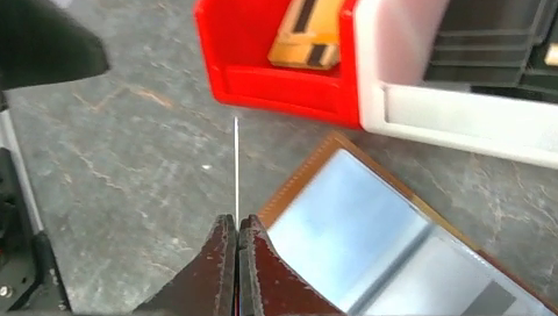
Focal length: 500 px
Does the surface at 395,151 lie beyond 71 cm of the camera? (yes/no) No.
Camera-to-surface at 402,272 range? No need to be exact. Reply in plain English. About 26 cm from the camera.
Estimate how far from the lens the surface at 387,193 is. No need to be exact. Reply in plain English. Somewhere near 27 cm.
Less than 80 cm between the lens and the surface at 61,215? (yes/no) Yes.
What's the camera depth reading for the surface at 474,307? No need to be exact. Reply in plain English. Estimated at 23 cm.
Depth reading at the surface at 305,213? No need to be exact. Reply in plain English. The surface at 305,213 sits about 28 cm away.
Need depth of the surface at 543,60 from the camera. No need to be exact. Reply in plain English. It's 27 cm away.
